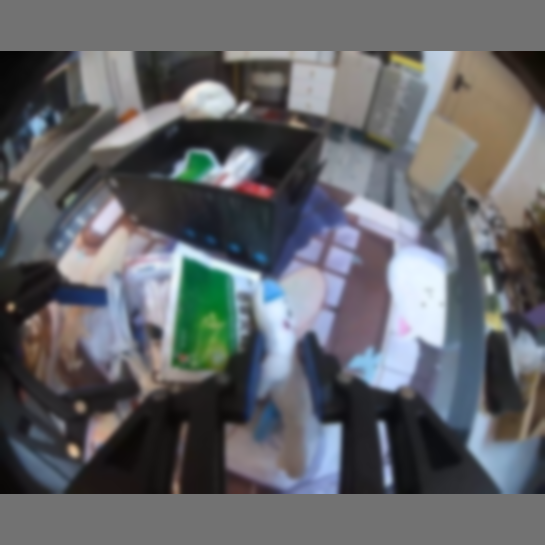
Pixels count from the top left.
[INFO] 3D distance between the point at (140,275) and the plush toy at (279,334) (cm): 10
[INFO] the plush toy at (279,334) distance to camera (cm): 11
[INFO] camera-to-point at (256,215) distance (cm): 11
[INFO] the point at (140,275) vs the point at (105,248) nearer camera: point at (140,275)
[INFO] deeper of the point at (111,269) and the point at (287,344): point at (111,269)
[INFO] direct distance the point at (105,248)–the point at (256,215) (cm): 19
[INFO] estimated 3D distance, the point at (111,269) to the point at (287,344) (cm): 18
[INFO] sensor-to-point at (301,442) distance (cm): 9
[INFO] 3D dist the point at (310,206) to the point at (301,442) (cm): 20
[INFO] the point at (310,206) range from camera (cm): 20
